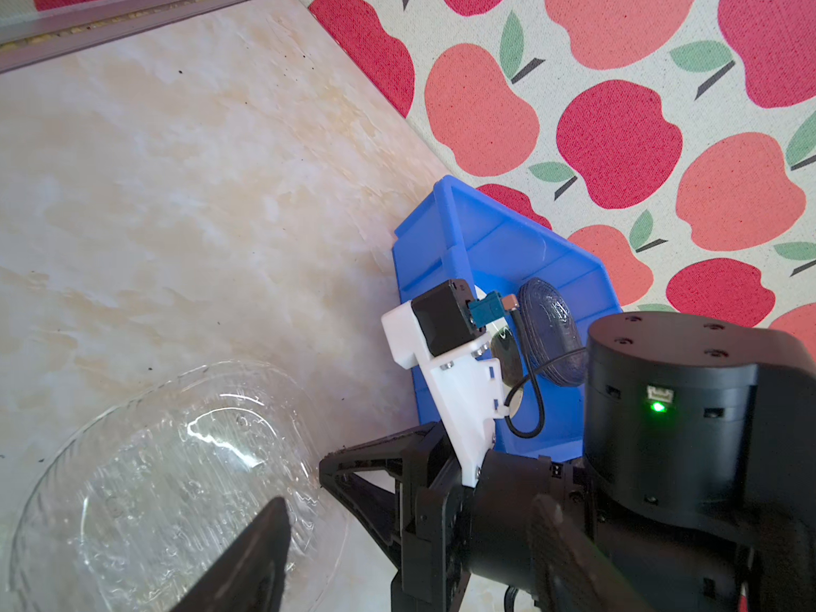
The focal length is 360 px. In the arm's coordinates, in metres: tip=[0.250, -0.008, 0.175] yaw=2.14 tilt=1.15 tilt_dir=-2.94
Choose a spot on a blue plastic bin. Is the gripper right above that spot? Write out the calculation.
Blue plastic bin: pixel (488, 238)
Where the gripper would land: (225, 532)
Gap right in the image ≈ 0.201 m
Gap up in the image ≈ 0.275 m
Image right, in the arm's axes = (cos(yaw), sin(yaw)) = (cos(2.14), sin(2.14)) = (-0.539, 0.842)
Image up, in the arm's axes = (-sin(yaw), cos(yaw)) = (-0.842, -0.539)
Move = gap right × image right + gap up × image up = 0.201 × (-0.539, 0.842) + 0.275 × (-0.842, -0.539) = (-0.340, 0.021) m
Target = tip + move = (0.250, -0.008) + (-0.340, 0.021) = (-0.090, 0.013) m
Length of the move = √((-0.340)² + 0.021²) = 0.341 m
Lined up (within 0.02 m)? 0.341 ≥ 0.02, so no
